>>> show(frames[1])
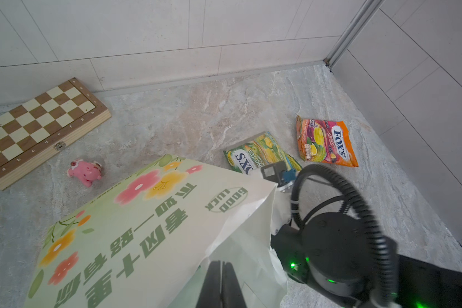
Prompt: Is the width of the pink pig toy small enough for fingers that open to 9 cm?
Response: yes

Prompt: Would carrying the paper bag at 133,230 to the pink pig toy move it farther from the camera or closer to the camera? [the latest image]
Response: farther

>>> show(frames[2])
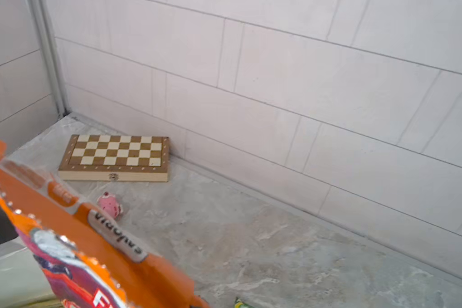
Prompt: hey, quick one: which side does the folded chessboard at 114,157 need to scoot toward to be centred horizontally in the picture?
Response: right

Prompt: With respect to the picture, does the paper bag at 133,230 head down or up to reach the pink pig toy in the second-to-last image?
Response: up

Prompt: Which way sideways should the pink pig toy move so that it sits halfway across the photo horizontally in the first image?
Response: right

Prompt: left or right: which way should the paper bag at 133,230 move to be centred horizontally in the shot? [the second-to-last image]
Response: right

